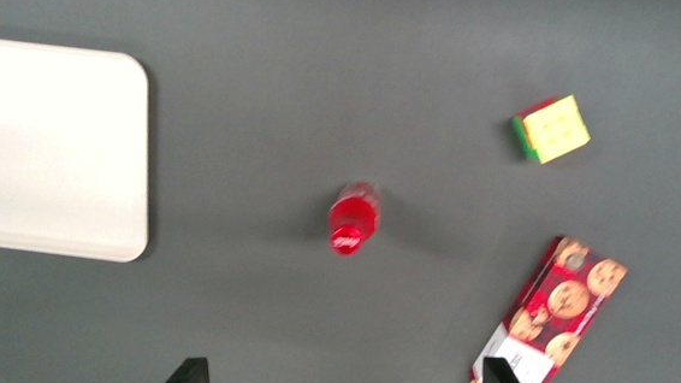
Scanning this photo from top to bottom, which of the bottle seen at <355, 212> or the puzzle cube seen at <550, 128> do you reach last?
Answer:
The bottle.
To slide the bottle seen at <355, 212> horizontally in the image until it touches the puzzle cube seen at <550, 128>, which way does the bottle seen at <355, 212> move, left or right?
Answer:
Right.
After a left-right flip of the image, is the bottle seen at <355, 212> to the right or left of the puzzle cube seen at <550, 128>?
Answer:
Right.
